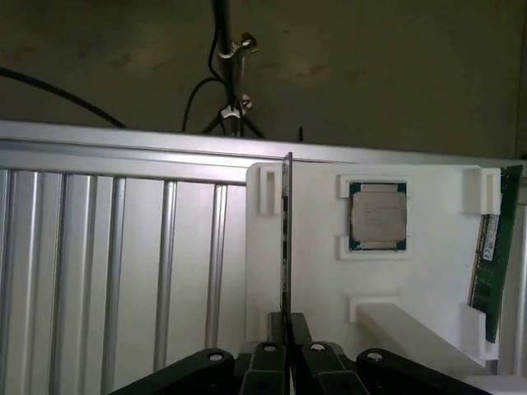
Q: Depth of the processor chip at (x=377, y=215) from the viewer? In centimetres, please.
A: 24.2 centimetres.
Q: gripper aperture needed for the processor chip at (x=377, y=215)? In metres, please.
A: 0.043 metres.
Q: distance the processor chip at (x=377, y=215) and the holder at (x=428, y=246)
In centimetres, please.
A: 5.6 centimetres.
